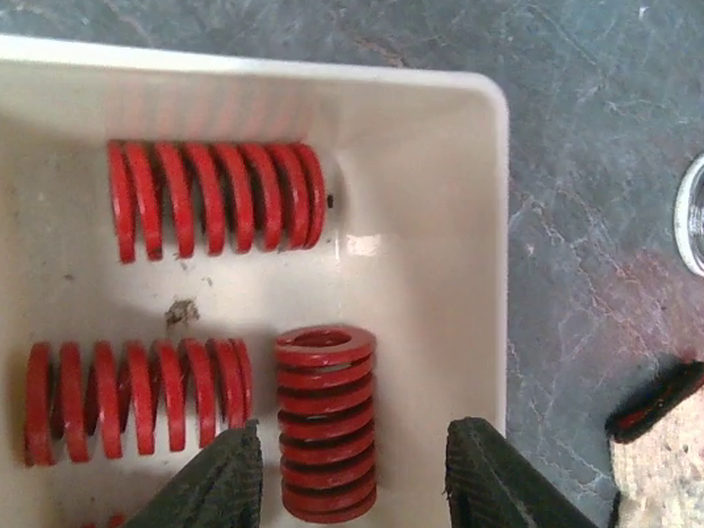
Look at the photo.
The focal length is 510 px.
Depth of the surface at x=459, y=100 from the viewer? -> 10.5 centimeters from the camera.
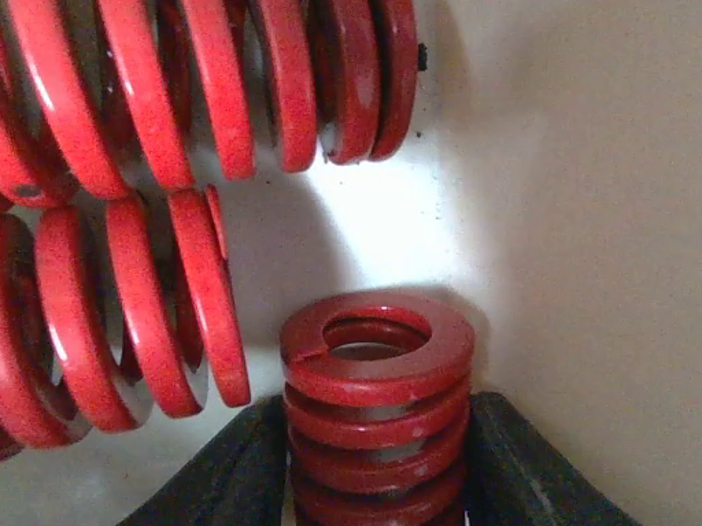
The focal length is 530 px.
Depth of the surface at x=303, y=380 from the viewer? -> 7.6 centimeters from the camera.
